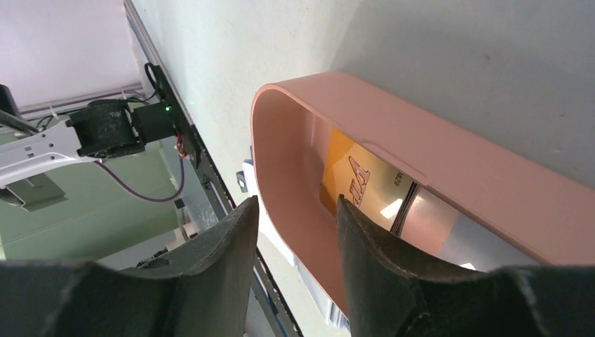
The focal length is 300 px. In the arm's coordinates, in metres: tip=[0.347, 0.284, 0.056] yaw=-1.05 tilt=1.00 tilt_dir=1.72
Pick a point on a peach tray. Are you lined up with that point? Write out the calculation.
Peach tray: pixel (534, 207)
Going straight down, the gripper lands at: (348, 180)
Gap right in the image ≈ 0.082 m
Gap up in the image ≈ 0.044 m (measured parallel to the ground, though from here the point appears below the landing spot)
Image right, in the arm's axes = (cos(yaw), sin(yaw)) = (cos(-1.05), sin(-1.05)) = (0.498, -0.867)
Image up, in the arm's axes = (-sin(yaw), cos(yaw)) = (0.867, 0.498)
Move = gap right × image right + gap up × image up = 0.082 × (0.498, -0.867) + 0.044 × (0.867, 0.498) = (0.079, -0.049) m
New position = tip + move = (0.347, 0.284) + (0.079, -0.049) = (0.426, 0.235) m
Distance to move = √(0.079² + (-0.049)²) = 0.093 m
Lined up (within 0.02 m)? 0.093 ≥ 0.02, so no
